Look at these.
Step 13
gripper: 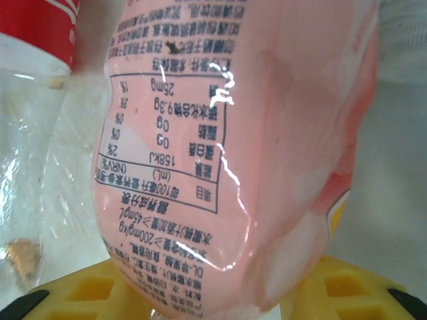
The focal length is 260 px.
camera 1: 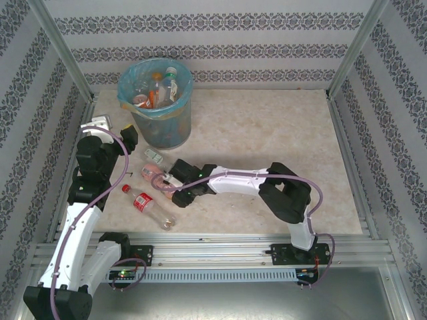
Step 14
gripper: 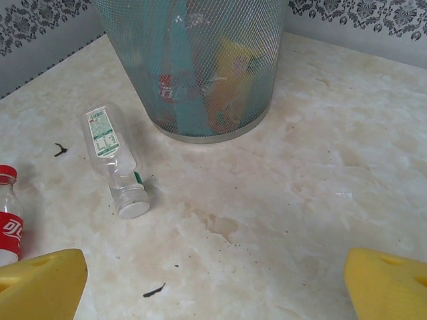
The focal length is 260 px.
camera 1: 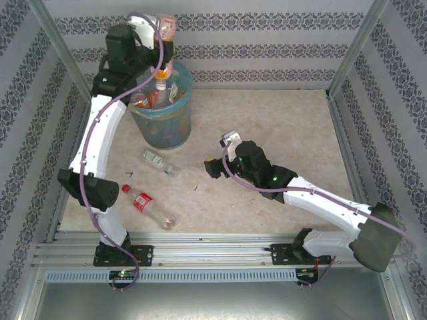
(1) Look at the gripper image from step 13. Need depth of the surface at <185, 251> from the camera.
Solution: 5.3 cm.
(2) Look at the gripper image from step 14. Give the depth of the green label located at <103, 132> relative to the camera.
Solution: 34.3 cm.
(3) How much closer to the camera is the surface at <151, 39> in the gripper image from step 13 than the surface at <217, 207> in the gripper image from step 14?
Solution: 27.7 cm.
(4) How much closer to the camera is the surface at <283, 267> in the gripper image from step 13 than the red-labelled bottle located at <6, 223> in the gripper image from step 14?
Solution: 24.0 cm.
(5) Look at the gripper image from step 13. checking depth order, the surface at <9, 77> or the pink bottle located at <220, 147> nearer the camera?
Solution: The pink bottle located at <220, 147>.
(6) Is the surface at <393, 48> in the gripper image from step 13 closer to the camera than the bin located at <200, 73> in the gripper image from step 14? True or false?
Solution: True.
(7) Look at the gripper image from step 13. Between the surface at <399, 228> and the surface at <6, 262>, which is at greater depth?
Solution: The surface at <6, 262>.
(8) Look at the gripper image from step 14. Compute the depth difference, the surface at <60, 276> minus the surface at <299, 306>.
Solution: -18.1 cm.
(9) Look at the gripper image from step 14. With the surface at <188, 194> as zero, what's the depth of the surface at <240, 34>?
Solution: -8.4 cm.
